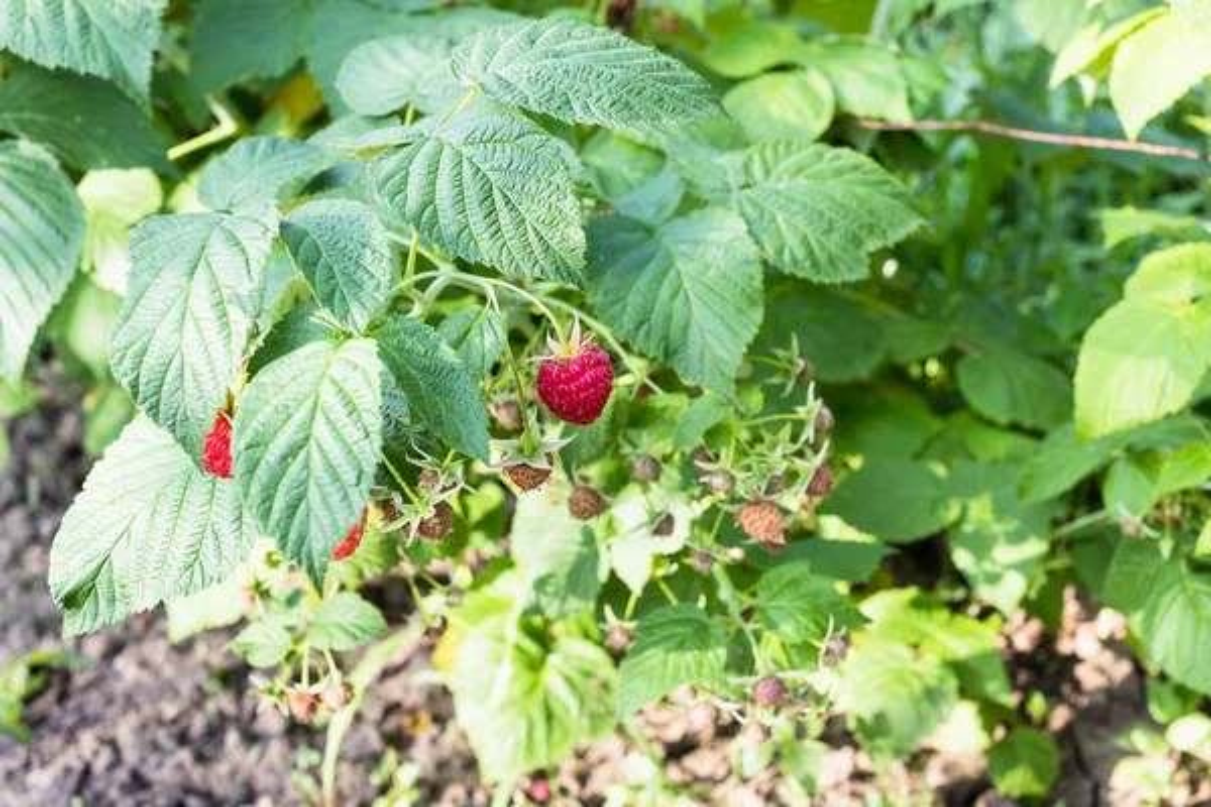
(1) How long is it, the green leaf near (584, 75)?
Solution: Around 0.067m, longest side.
(2) Could a parallel gripper set to 0.007m close around the ripe red raspberry near (576, 380)?
Solution: no
(3) From the camera, how far is the ripe red raspberry near (576, 380)?
Solution: The camera is 0.419m from the ripe red raspberry near (576, 380).
(4) Need depth of the green leaf near (584, 75) from the camera.
Solution: Around 0.420m.
